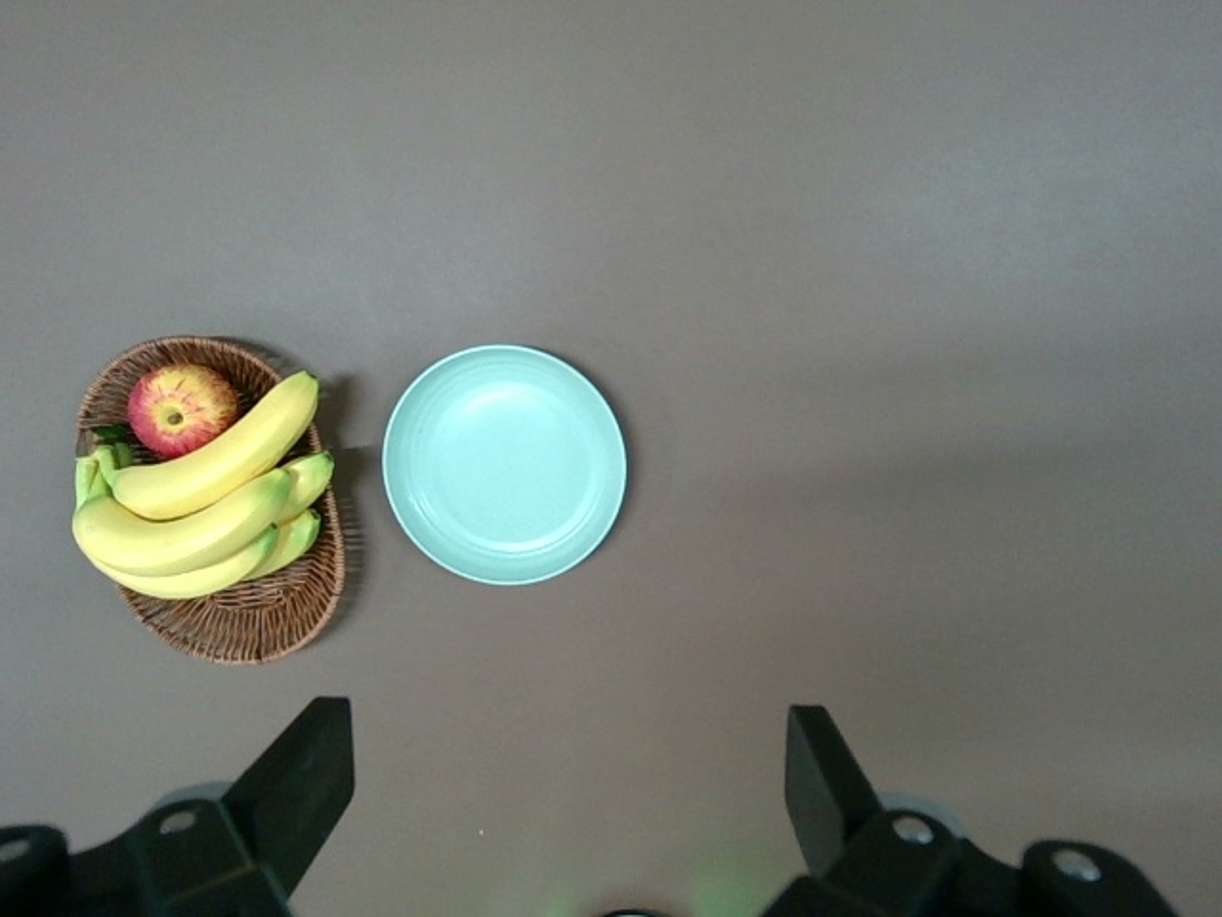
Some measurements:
How wide must the gripper open to fit around the plate seen at x=505, y=463, in cm?
Looks like 19.9 centimeters.
